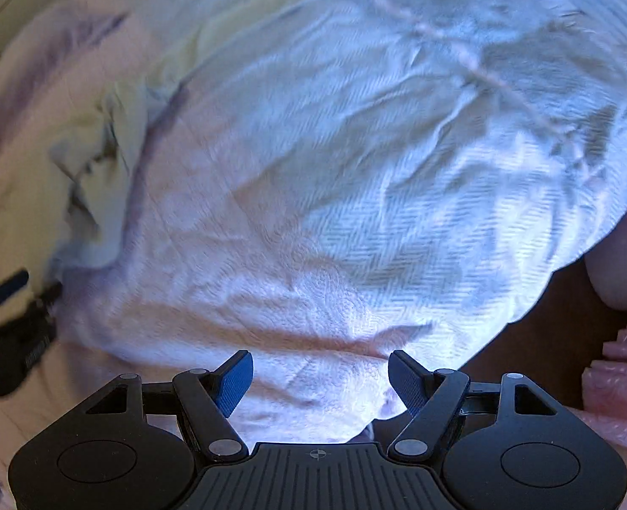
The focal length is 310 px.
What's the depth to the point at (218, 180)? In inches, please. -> 9.8 in.
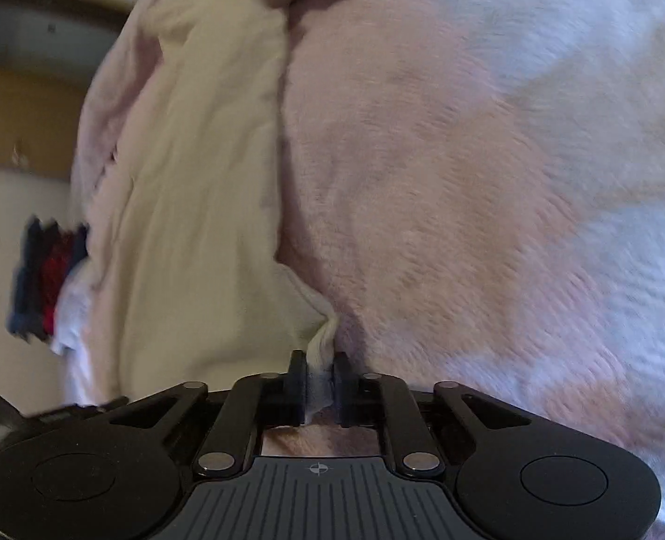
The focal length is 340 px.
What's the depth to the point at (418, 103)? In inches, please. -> 6.7 in.
